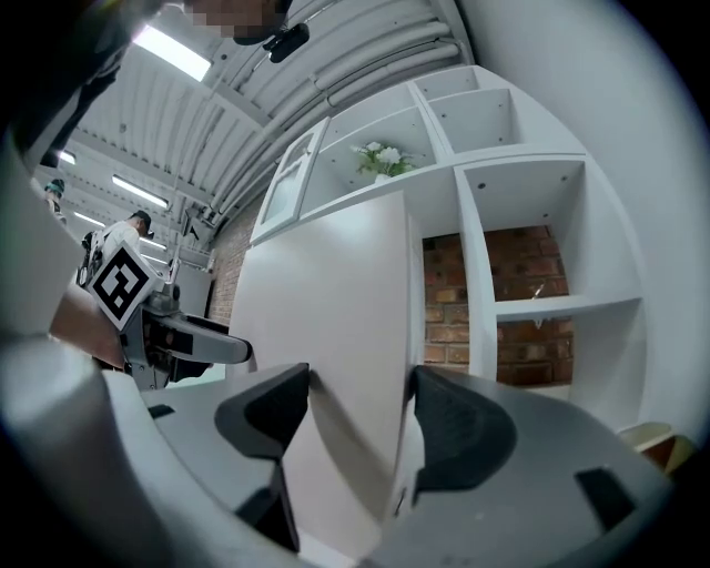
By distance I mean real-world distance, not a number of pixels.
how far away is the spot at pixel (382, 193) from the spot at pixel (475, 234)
Around 21 centimetres, point to point.

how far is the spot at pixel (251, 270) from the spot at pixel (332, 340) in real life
12 centimetres

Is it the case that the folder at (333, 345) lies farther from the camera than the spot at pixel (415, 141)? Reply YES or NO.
NO.

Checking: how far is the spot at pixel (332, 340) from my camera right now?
10 centimetres from the camera.

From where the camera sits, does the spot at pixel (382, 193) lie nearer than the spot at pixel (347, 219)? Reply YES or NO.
NO.

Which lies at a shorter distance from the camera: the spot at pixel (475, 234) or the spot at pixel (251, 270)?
The spot at pixel (251, 270) is closer.

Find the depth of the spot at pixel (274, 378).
Approximately 7 centimetres.

